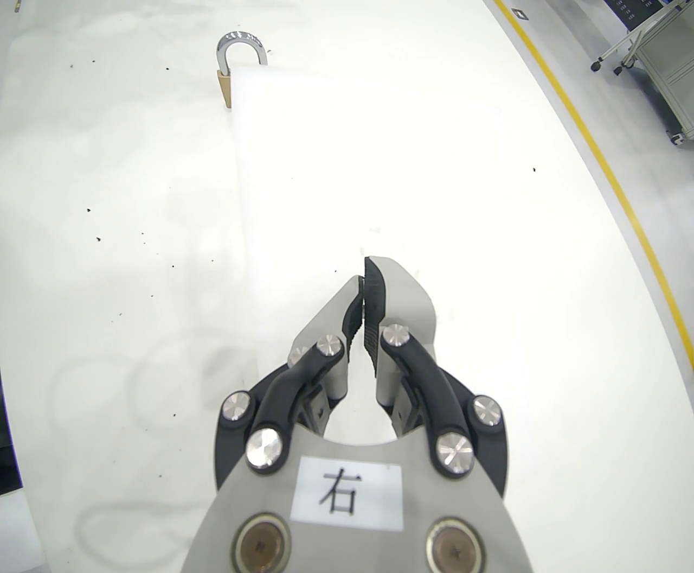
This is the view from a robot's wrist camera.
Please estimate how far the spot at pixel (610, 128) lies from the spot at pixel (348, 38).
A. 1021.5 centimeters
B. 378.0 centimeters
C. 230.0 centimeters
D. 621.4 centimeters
C
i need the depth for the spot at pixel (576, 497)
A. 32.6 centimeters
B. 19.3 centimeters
B
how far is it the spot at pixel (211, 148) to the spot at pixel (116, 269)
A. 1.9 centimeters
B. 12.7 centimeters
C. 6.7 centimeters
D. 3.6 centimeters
B
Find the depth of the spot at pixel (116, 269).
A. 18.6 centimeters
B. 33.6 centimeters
A
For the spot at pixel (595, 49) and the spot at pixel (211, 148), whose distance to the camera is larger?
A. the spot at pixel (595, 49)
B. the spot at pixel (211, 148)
A
